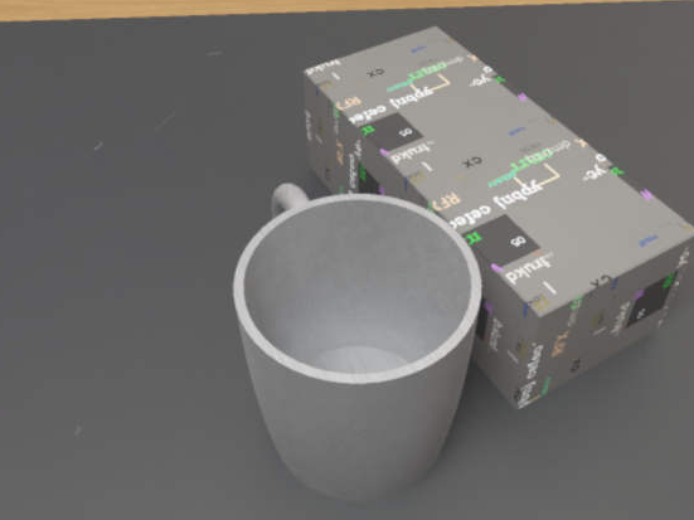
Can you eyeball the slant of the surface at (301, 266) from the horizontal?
approx. 88 deg
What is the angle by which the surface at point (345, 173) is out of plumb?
approx. 0 deg
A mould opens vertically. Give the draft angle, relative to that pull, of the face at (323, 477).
approx. 6 deg
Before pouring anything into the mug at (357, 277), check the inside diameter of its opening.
approx. 0.07m
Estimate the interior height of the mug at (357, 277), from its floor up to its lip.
approx. 0.08m
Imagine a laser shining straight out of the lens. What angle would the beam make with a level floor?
approx. 48 deg
